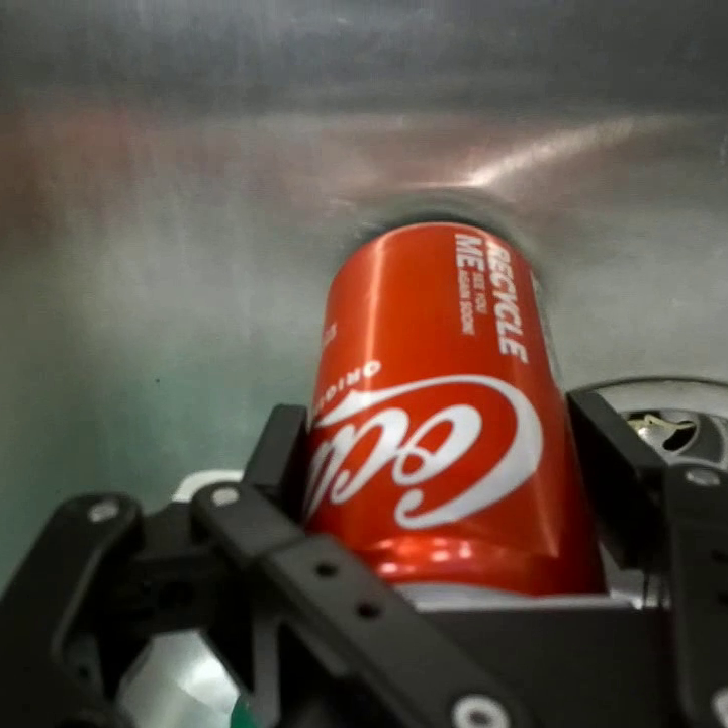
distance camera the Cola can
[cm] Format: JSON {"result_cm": 15.2}
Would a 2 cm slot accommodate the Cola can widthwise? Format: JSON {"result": false}
